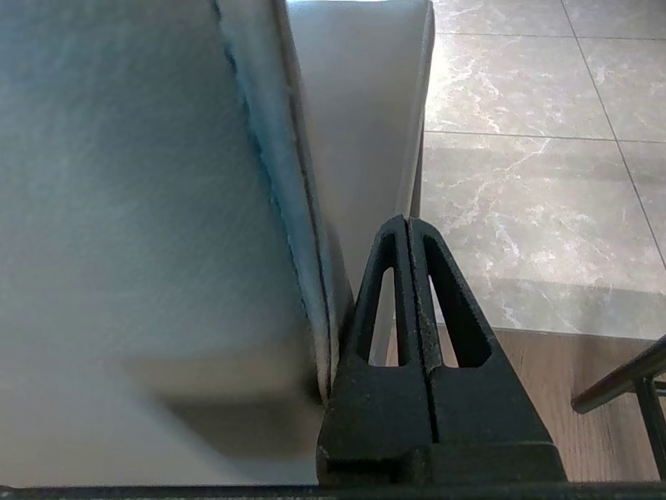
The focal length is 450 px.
Tell which is farther away: the spot at pixel (646, 417) or the spot at pixel (515, 273).
=> spot at pixel (515, 273)
Which is at less depth: the spot at pixel (246, 415) or the spot at pixel (617, 259)?
=> spot at pixel (246, 415)
How much distance separates the camera from the spot at pixel (665, 456), in cm? Leave out the unit.
=> 47.5
Please compute the straight-line distance between the spot at pixel (630, 364) and the spot at pixel (535, 35). (in cm) Leave out the unit.
=> 140.6
